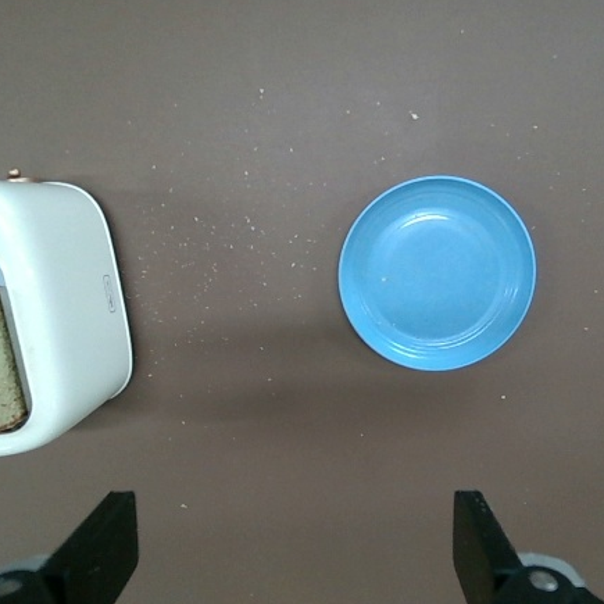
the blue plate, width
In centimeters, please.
19.9cm
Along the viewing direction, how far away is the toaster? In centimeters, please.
42.5cm
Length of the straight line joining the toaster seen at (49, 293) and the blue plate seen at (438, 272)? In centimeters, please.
36.1cm
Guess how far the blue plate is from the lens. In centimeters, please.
55.8cm
